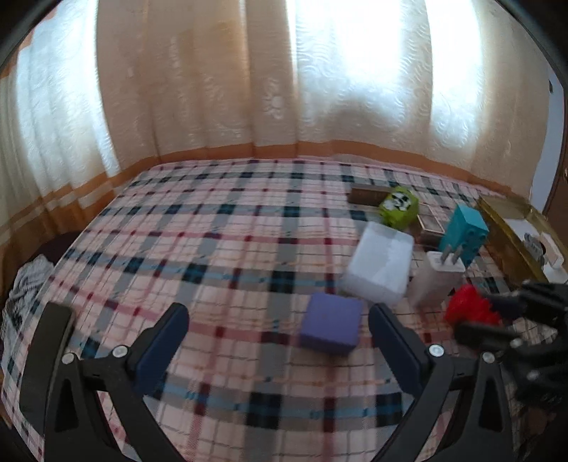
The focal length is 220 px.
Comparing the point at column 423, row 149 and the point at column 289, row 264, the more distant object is the point at column 423, row 149.
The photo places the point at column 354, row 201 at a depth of 27.5 cm.
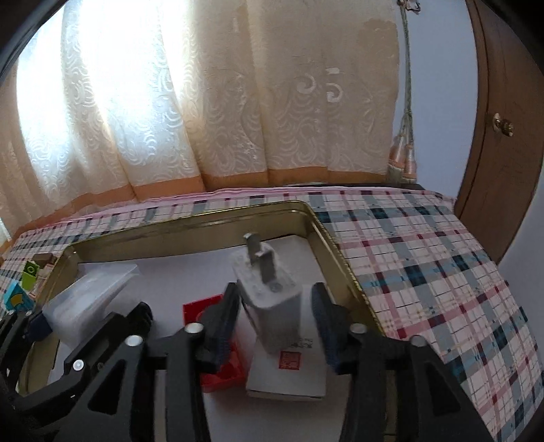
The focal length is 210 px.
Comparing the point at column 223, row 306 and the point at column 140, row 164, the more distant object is the point at column 140, row 164.
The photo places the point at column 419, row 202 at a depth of 27.8 cm.
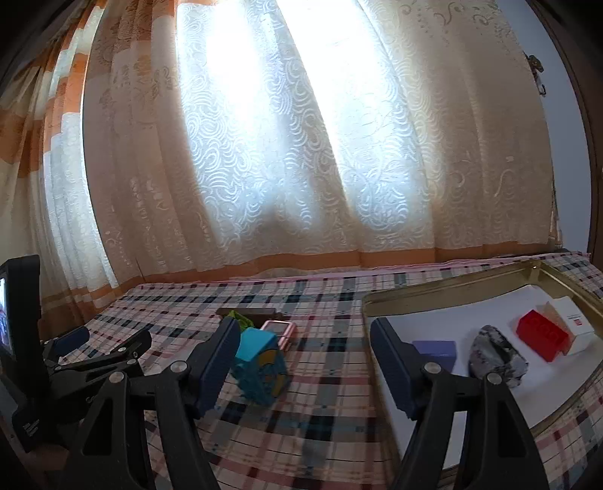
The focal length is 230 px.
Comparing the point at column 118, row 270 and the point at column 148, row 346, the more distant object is the point at column 118, row 270.
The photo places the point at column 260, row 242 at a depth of 47.0 cm.
